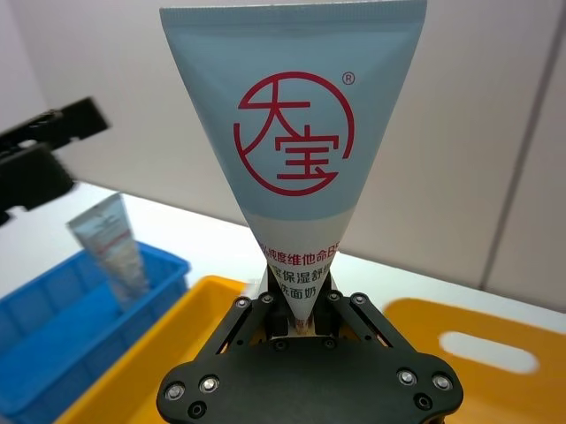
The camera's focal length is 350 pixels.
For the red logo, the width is 36 millimeters.
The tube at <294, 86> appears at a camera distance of 95 millimeters.
